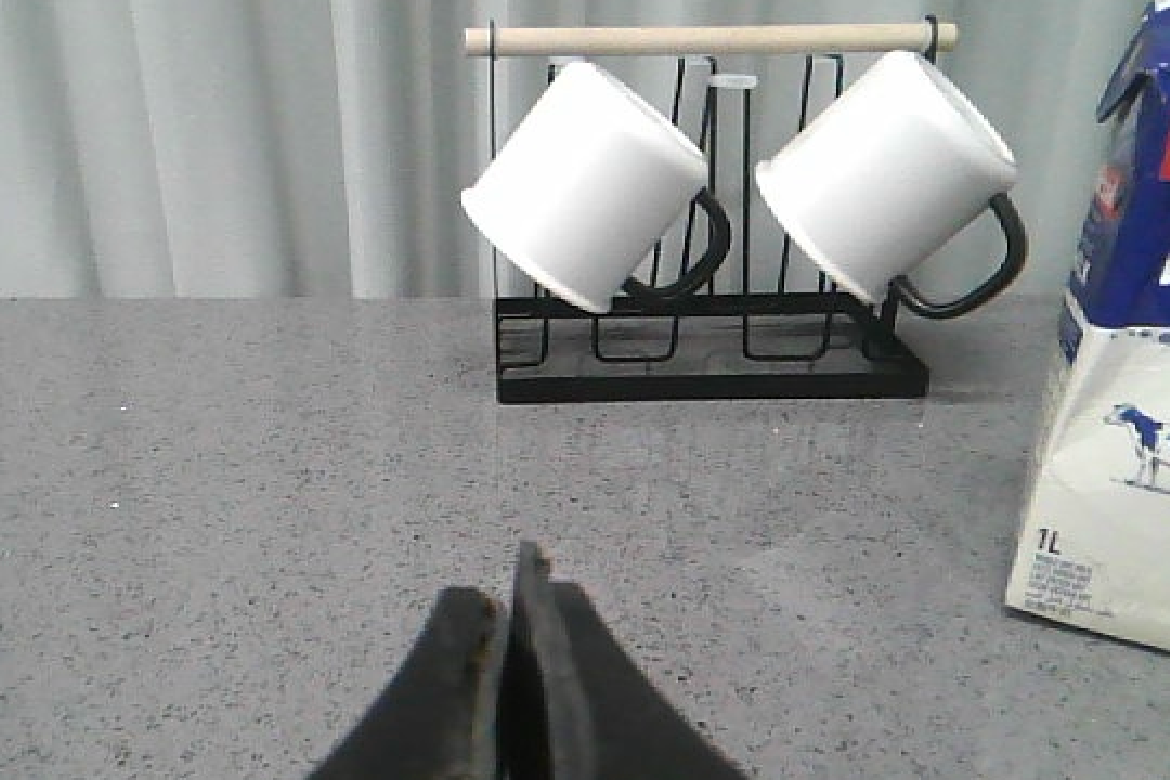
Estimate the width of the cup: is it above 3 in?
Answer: Yes.
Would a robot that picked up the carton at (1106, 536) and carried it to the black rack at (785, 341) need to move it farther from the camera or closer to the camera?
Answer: farther
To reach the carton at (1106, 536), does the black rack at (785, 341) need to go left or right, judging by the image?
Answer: right
